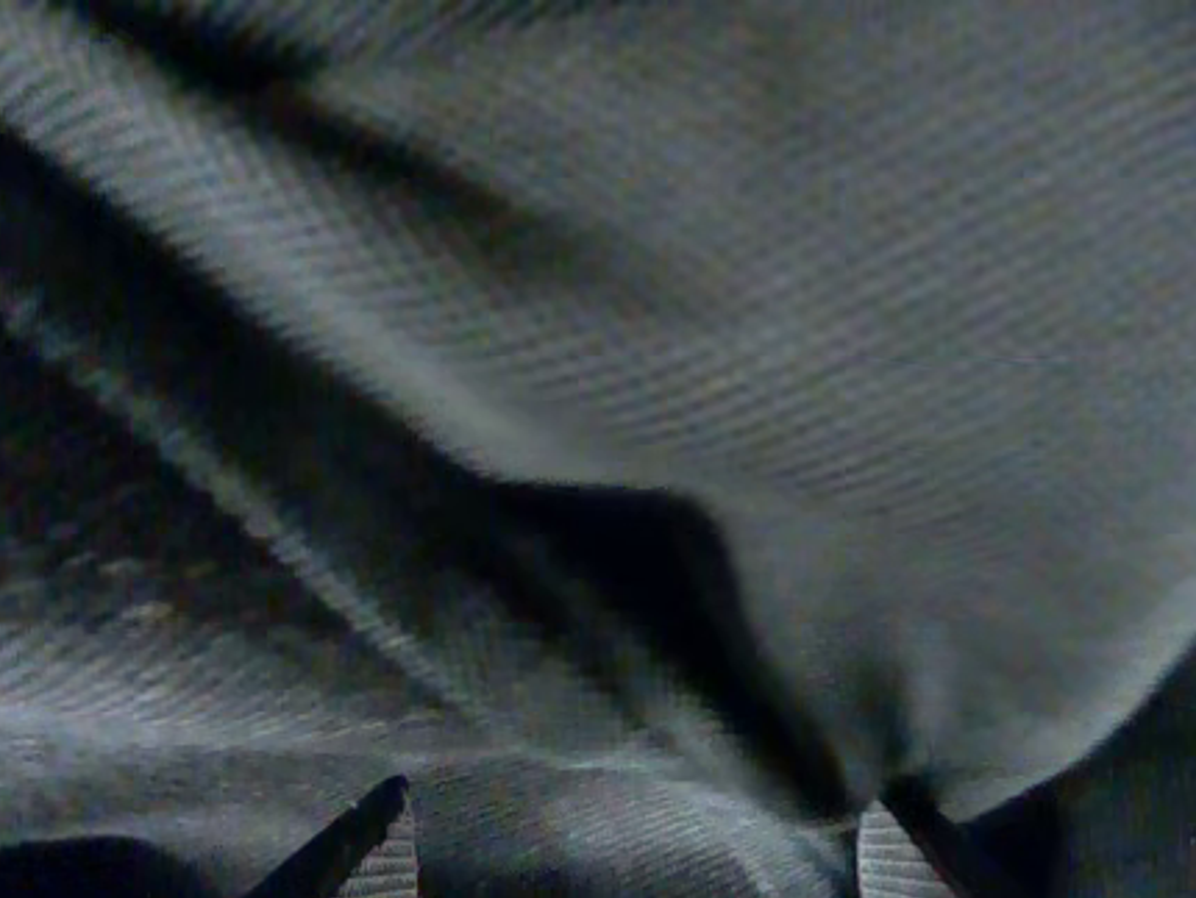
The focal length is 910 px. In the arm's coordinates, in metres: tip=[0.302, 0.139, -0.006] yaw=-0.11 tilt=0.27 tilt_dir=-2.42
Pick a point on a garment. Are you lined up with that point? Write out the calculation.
Garment: pixel (657, 418)
Where the gripper would land: (666, 786)
Offset right in the picture ≈ -0.001 m
Offset up in the picture ≈ 0.046 m
Picture right, in the arm's axes = (cos(yaw), sin(yaw)) = (cos(-0.11), sin(-0.11)) = (0.994, -0.110)
Picture up, in the arm's axes = (-sin(yaw), cos(yaw)) = (0.110, 0.994)
Move = offset right · picture right + offset up · picture up = -0.001 · (0.994, -0.110) + 0.046 · (0.110, 0.994) = (0.004, 0.046) m
Goal = tip + move = (0.302, 0.139) + (0.004, 0.046) = (0.306, 0.185) m
Distance to move = √(0.004² + 0.046²) = 0.046 m
Lined up (within 0.02 m)? 0.046 ≥ 0.02, so no
